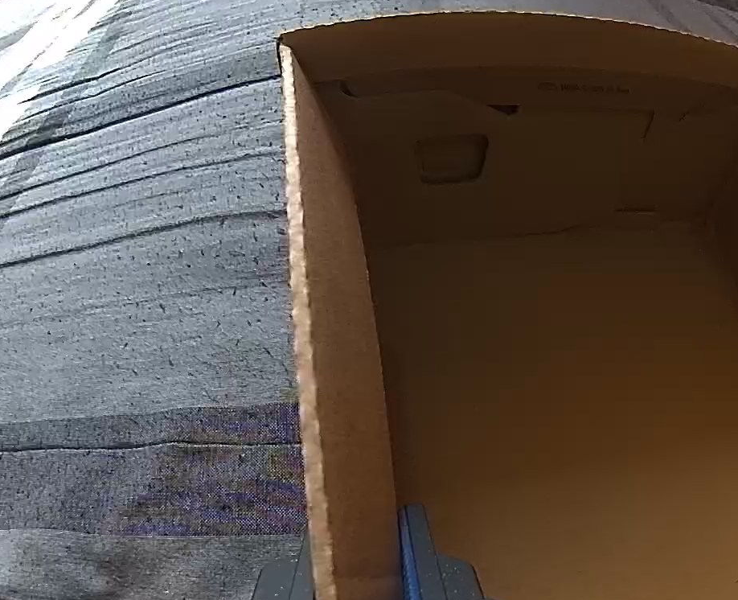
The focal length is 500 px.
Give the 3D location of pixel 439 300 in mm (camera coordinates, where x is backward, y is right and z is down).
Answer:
(-207, 29, 0)

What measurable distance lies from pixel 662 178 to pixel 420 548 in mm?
203

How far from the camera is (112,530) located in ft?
0.527

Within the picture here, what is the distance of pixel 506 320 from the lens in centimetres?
19.9

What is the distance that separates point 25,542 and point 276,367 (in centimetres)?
13.7

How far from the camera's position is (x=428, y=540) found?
0.095m

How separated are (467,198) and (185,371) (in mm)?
141

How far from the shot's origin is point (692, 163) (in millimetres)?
194

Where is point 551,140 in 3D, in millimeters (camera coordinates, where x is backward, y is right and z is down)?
(-186, 73, -67)

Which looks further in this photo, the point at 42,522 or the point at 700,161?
the point at 700,161

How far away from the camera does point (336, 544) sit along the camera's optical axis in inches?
2.66

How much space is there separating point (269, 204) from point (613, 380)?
0.184 m

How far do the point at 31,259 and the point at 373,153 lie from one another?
21.4cm

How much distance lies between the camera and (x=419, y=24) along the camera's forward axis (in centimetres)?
14.0

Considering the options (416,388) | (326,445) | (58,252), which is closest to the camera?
(326,445)

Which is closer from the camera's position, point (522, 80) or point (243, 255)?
point (522, 80)

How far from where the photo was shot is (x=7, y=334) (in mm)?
220

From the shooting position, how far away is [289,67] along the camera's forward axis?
129mm

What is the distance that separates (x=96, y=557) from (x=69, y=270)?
0.158 m

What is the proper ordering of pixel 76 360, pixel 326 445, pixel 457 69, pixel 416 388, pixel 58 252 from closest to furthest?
pixel 326 445 → pixel 457 69 → pixel 416 388 → pixel 76 360 → pixel 58 252

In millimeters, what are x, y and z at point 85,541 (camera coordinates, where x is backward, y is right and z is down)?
(-158, -115, 92)

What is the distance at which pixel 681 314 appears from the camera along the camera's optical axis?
196 millimetres

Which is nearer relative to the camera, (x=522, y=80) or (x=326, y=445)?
(x=326, y=445)
